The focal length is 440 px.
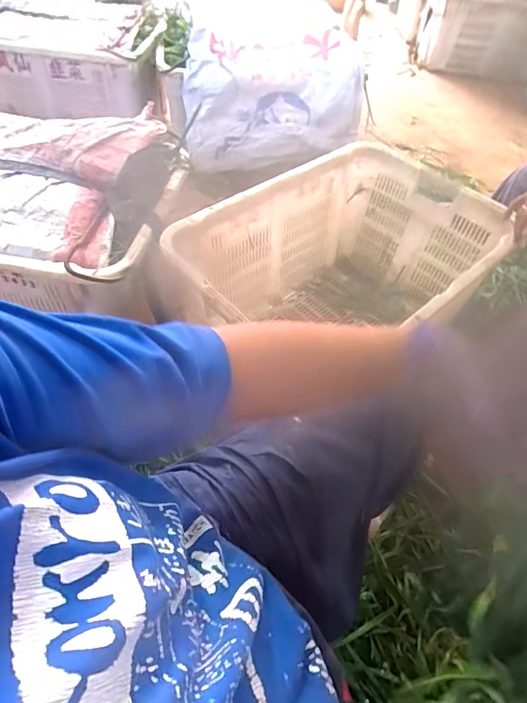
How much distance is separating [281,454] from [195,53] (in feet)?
4.223

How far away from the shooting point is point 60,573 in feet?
0.625

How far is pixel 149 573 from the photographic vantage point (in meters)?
0.216

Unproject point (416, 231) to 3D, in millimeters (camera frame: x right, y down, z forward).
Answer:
(411, -321, 1168)

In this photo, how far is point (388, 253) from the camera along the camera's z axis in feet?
4.142

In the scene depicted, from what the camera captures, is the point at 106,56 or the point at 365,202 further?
the point at 106,56

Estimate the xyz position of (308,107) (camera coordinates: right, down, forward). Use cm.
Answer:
(14.7, -79.5, 141.8)

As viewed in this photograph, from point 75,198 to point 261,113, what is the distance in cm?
80.7

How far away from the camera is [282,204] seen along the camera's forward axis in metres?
1.011

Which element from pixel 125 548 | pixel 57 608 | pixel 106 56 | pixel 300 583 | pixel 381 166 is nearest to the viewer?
pixel 57 608

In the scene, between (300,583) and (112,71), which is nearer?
(300,583)

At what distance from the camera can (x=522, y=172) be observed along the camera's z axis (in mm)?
1232

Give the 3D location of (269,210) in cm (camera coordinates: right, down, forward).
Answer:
(1.4, -32.1, 98.9)

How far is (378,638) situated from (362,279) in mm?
960

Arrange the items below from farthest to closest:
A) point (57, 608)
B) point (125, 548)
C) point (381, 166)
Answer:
point (381, 166) > point (125, 548) > point (57, 608)

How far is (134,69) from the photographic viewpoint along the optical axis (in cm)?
143.9

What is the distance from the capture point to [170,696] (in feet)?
0.619

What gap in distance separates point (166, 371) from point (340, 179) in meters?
0.972

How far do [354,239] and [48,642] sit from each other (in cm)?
128.5

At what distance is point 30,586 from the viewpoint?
0.595 ft

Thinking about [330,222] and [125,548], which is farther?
[330,222]

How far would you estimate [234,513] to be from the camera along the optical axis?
1.432ft

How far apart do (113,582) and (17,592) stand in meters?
0.041
